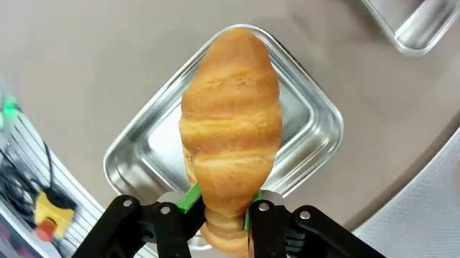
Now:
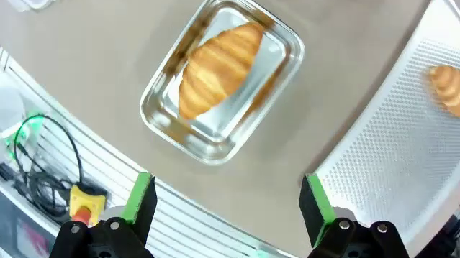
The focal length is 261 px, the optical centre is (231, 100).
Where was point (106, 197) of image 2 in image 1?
[75, 211]
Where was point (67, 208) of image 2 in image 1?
[34, 211]
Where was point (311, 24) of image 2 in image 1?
[354, 86]
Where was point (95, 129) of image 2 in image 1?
[60, 156]
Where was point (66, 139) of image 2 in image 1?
[39, 140]
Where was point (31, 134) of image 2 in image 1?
[5, 123]
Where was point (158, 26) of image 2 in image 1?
[149, 49]
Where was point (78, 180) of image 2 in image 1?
[48, 185]
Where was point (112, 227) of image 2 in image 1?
on the gripper
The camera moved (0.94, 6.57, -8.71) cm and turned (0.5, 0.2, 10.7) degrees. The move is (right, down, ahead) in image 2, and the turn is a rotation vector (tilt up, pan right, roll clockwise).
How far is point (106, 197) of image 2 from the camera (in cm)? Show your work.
Match in image 1: (75, 211)
Lens distortion: too large to triangulate
Depth ≈ 52.1 cm
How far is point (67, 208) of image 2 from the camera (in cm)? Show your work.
Match in image 1: (34, 211)
Lens distortion: too large to triangulate
Depth ≈ 53.1 cm
